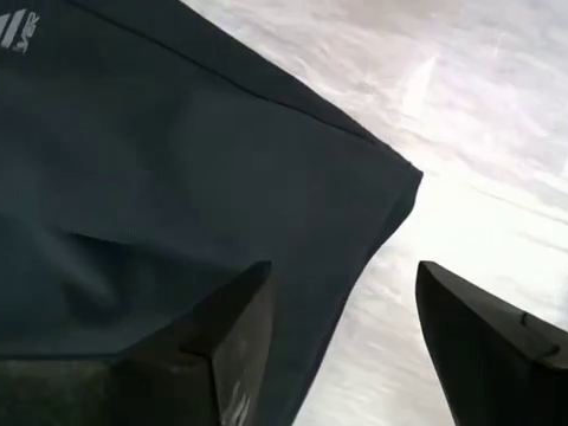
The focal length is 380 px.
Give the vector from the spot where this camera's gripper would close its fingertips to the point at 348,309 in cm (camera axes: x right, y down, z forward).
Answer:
(1.6, 3.1, 8.8)

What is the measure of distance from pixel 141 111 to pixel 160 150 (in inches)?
0.75

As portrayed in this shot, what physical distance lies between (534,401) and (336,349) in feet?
0.472

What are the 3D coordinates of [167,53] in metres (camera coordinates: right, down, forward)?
(-0.052, -0.072, 0.177)

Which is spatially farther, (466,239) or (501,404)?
(466,239)

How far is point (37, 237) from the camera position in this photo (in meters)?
0.177

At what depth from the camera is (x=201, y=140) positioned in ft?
0.584

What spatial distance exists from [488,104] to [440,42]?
0.138ft

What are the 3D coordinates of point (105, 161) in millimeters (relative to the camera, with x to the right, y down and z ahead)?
(-78, -23, 173)

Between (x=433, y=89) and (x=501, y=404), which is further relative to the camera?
(x=433, y=89)

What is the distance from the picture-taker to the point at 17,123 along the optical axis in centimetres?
16.9

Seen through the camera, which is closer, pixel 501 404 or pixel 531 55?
pixel 501 404

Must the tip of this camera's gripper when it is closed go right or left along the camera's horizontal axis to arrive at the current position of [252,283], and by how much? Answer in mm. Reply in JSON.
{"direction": "left", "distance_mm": 25}

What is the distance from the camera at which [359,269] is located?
7.58 inches

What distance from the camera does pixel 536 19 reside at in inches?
7.73

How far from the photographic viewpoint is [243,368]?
3.09 inches

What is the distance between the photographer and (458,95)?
0.198m

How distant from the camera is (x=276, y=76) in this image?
18.4 cm

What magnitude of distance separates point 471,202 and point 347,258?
0.076 meters

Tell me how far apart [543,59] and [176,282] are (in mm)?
225

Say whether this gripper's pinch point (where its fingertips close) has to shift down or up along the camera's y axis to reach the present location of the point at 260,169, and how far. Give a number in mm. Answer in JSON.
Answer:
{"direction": "up", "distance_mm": 39}

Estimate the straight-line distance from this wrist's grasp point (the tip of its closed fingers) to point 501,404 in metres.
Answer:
0.050

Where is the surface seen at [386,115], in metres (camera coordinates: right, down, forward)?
(0.052, -0.050, 0.193)

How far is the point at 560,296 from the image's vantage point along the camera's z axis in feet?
0.683
